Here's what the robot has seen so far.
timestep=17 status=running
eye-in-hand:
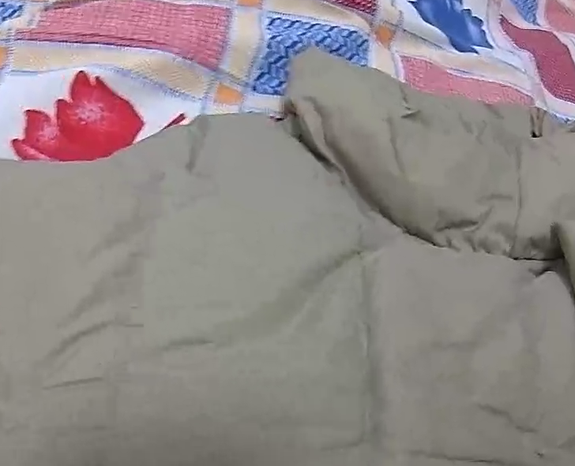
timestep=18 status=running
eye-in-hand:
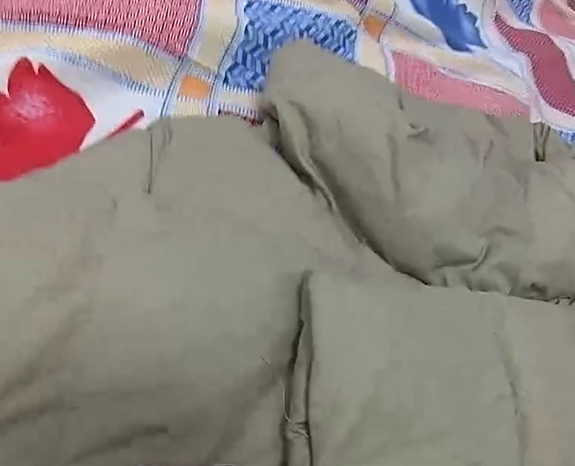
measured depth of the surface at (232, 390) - 15 cm
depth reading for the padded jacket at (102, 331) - 14 cm
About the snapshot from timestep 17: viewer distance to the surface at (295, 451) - 16 cm
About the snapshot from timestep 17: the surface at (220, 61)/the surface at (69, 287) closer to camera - The surface at (69, 287)
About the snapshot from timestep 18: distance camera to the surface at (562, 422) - 18 cm
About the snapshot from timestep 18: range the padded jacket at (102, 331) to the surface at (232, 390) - 5 cm
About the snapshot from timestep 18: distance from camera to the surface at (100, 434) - 13 cm
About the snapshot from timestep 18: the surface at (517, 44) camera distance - 48 cm
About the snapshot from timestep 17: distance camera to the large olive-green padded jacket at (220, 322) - 19 cm
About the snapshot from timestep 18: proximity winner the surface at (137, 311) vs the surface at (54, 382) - The surface at (54, 382)
